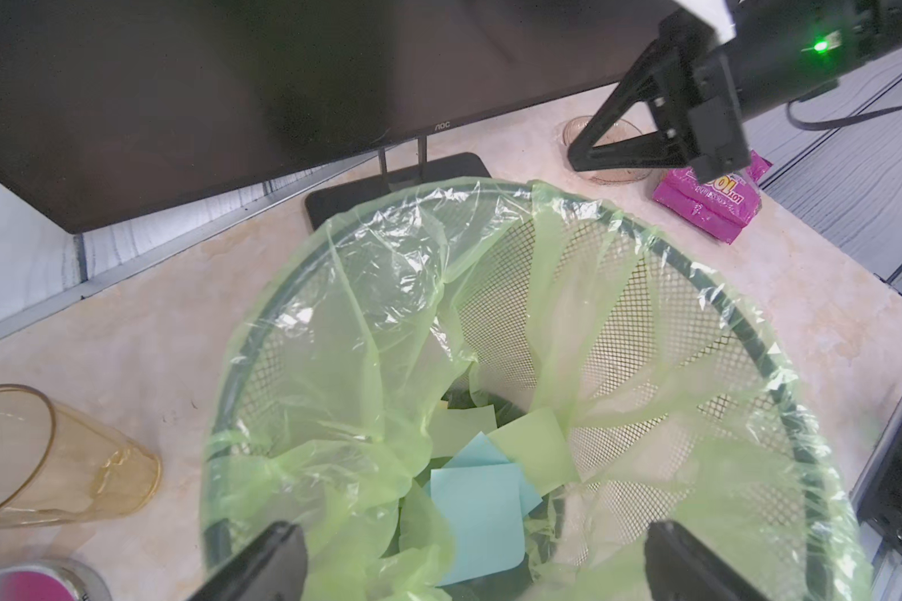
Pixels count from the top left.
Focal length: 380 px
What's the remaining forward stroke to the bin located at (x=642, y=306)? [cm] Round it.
12
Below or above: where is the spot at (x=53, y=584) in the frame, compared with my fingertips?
below
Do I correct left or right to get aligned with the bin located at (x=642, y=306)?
right
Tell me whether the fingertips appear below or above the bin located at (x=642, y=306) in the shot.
below
